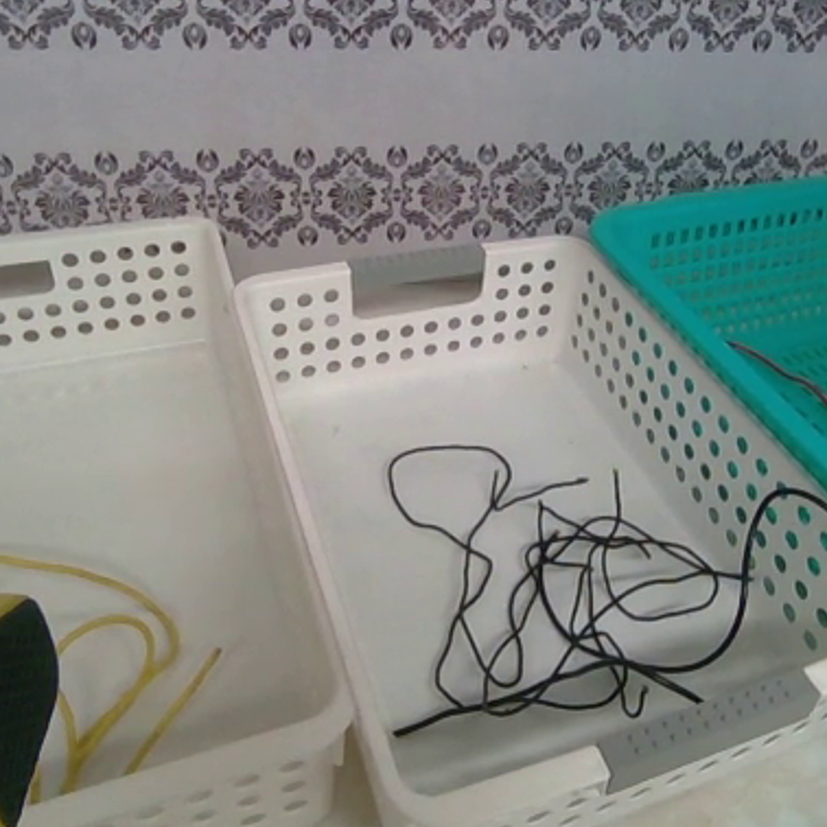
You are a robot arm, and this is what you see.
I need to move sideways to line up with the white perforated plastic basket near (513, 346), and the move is 2 cm to the right.
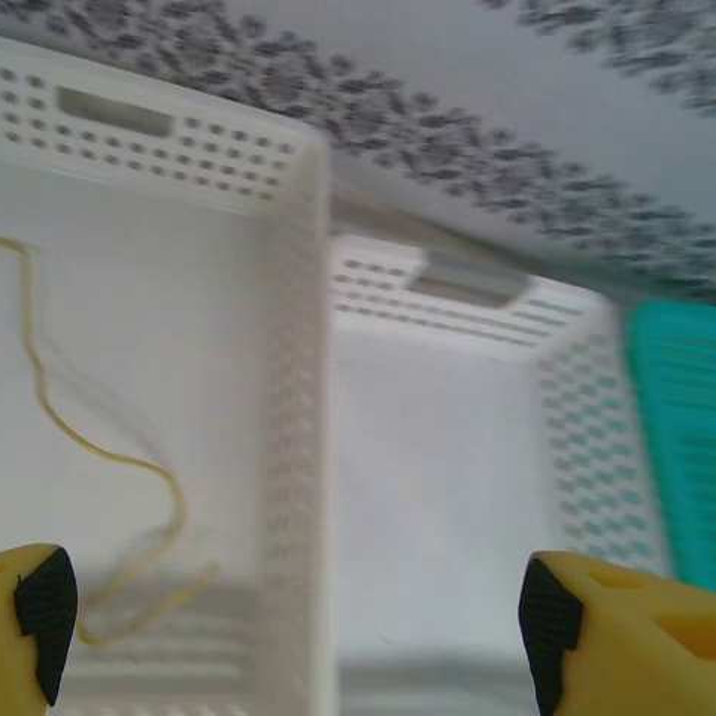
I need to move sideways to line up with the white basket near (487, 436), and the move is 13 cm to the right.
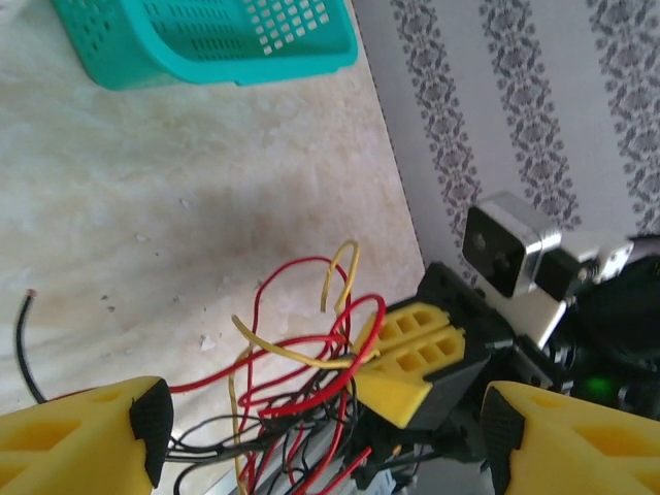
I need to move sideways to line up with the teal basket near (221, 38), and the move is 10 cm to the left.
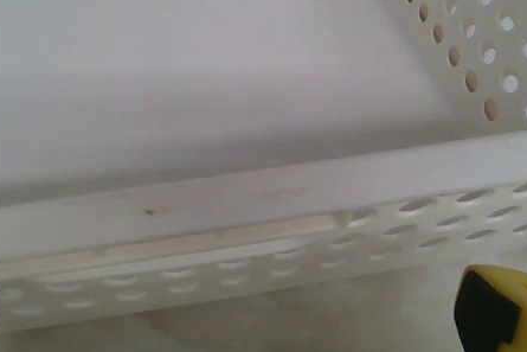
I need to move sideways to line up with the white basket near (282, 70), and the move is 3 cm to the right.
